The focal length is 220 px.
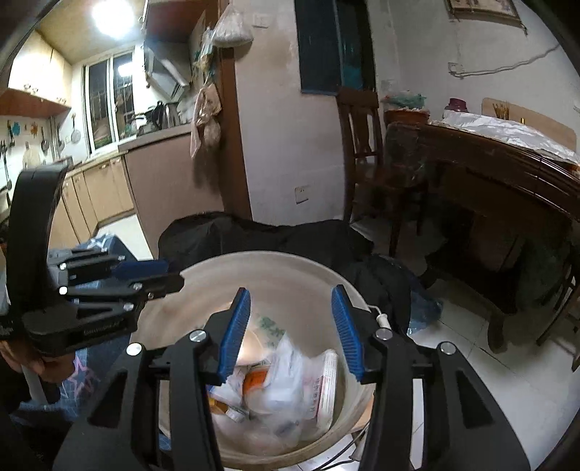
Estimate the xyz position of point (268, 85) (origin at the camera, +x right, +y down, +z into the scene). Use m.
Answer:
(-0.112, -0.713, 0.844)

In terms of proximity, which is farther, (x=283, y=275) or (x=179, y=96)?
(x=179, y=96)

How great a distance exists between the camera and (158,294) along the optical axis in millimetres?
142

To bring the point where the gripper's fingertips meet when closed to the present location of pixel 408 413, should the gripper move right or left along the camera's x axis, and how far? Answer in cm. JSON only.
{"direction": "right", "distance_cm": 3.1}

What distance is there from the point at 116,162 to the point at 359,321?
2.77 meters

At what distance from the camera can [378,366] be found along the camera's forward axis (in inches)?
2.52

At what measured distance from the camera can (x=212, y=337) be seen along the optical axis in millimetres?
78

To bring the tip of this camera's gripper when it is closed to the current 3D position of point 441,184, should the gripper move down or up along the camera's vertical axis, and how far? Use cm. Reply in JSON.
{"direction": "up", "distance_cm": 19.3}

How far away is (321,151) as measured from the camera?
1.18 m

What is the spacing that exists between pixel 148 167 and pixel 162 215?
0.930 feet

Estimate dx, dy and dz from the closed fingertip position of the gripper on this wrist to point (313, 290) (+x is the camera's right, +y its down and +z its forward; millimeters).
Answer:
(24, 26, 136)

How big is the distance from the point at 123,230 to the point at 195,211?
1.29 m

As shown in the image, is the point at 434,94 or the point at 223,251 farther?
the point at 434,94

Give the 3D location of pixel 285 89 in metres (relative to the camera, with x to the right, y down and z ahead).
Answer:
(-0.036, -0.725, 0.899)

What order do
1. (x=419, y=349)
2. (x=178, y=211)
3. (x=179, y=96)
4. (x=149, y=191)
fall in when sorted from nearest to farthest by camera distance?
(x=419, y=349)
(x=149, y=191)
(x=178, y=211)
(x=179, y=96)

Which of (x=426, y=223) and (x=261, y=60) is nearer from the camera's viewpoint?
(x=261, y=60)

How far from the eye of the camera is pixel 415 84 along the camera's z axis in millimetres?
1143

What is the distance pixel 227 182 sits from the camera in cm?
108.6

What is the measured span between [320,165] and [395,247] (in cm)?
62.8

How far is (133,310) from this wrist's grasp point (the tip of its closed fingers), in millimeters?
101

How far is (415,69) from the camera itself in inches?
42.75

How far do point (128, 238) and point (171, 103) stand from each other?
4.114ft

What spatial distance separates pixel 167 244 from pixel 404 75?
1.91 m

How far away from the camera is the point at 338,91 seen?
1043mm

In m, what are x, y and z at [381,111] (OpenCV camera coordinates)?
(0.630, -0.903, 1.282)

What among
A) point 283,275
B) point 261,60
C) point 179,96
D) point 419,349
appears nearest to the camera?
point 419,349

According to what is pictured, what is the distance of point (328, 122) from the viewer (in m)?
1.12
